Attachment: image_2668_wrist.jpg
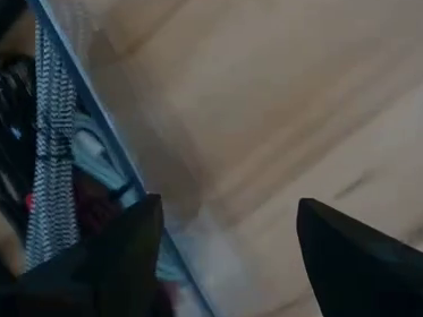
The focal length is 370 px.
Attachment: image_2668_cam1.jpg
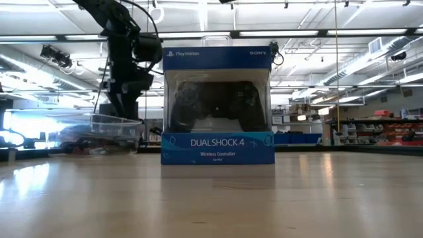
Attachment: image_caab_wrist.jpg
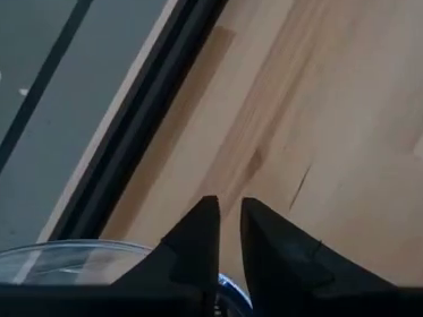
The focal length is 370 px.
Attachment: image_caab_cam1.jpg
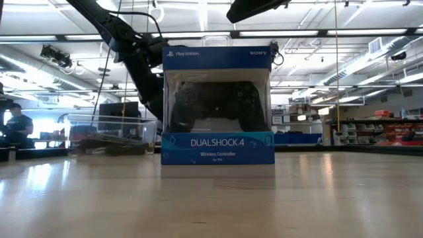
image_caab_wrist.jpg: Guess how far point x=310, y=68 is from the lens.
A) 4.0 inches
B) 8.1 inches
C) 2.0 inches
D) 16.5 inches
B) 8.1 inches
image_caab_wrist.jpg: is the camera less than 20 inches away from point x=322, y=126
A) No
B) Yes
B) Yes
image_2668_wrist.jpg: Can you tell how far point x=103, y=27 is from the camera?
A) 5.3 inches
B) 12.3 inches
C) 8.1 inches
C) 8.1 inches
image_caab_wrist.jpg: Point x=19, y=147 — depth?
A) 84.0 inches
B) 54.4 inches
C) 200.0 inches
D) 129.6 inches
B) 54.4 inches
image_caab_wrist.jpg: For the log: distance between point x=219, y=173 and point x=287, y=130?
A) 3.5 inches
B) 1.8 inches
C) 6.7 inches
B) 1.8 inches
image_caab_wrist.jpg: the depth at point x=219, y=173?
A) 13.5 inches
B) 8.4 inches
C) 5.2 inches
B) 8.4 inches
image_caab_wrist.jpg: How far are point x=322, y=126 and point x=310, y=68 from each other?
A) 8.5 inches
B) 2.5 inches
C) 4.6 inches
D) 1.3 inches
D) 1.3 inches
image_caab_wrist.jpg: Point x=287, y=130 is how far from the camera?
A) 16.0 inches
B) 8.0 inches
B) 8.0 inches
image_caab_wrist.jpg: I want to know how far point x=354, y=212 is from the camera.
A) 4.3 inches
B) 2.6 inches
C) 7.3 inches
C) 7.3 inches
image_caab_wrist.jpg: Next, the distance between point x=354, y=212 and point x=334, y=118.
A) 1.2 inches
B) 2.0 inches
B) 2.0 inches
